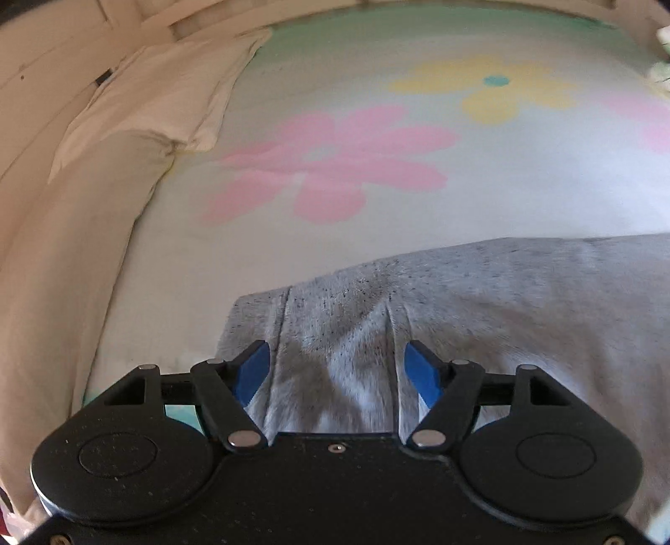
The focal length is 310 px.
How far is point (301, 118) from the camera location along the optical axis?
0.351m

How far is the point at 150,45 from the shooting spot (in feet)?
1.838

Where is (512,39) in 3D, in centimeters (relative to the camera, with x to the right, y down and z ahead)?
(37.7, -51.2, 45.0)

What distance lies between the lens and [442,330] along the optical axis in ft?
0.499

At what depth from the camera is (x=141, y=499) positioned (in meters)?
0.035

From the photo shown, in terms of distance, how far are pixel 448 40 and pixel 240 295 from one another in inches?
24.10

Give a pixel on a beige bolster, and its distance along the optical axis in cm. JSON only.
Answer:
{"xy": [70, 260], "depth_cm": 22.7}

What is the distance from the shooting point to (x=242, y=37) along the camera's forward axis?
62.9cm

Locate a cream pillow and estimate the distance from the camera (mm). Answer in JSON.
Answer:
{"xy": [168, 96], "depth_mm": 382}

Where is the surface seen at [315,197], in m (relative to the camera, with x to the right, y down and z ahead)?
(-0.021, -0.066, 0.263)

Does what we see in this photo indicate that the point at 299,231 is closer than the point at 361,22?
Yes

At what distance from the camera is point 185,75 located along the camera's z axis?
43.4 cm

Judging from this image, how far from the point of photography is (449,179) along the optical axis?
247 mm

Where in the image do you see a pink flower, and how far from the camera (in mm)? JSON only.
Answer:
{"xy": [331, 164], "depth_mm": 285}

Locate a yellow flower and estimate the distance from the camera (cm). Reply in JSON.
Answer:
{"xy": [489, 90], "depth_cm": 32.7}

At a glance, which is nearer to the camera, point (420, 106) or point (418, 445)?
point (418, 445)

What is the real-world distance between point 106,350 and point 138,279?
0.076 metres

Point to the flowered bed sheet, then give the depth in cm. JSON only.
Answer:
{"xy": [377, 218], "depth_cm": 23.6}

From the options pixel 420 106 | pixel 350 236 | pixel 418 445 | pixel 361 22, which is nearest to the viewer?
pixel 418 445

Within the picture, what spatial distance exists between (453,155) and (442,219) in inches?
3.31

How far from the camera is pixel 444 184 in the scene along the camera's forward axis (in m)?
0.244

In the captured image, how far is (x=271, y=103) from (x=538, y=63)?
0.468 metres
